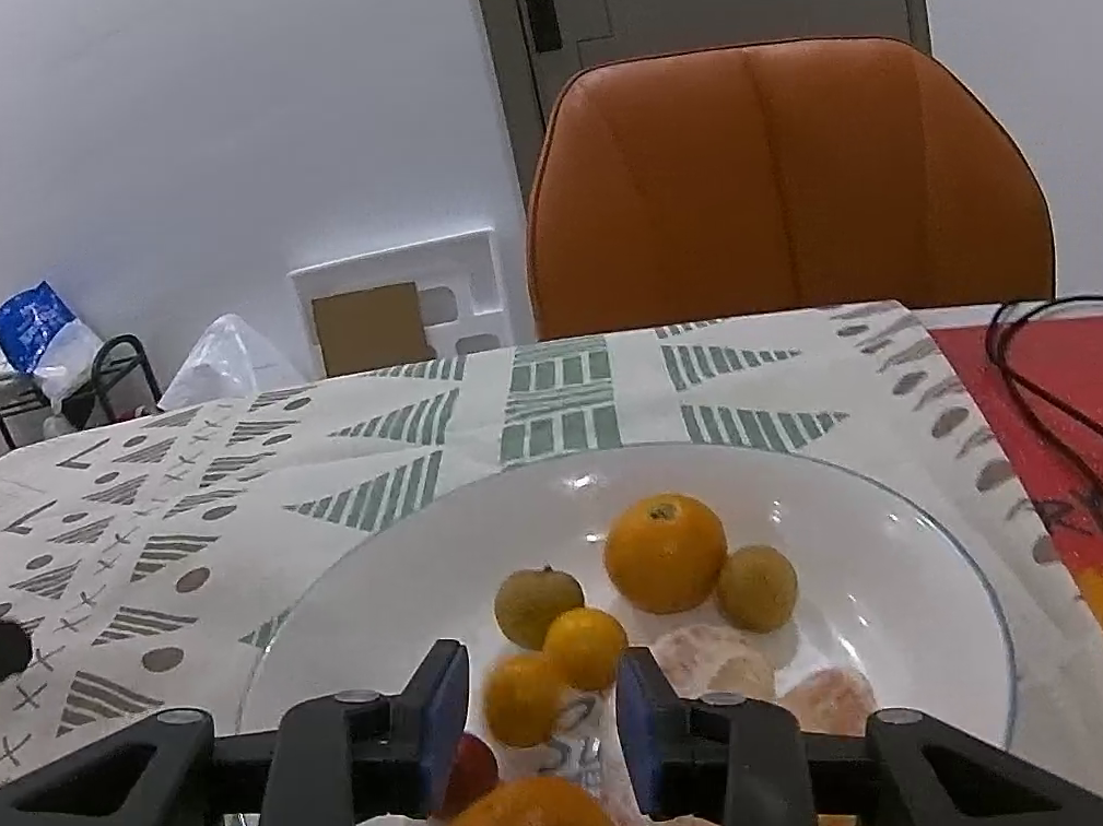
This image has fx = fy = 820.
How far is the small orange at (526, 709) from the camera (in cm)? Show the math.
Physical size ≈ 2.7 cm
Endpoints: (522, 654), (530, 748)
Apparent size = √((530 - 522)² + (748 - 654)²) = 94 px
Distance = focal length × physical size / apparent size = 820 × 2.7 / 94 = 23.6 cm
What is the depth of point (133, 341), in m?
1.787
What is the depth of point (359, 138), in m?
1.570
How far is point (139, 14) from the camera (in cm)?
143.0
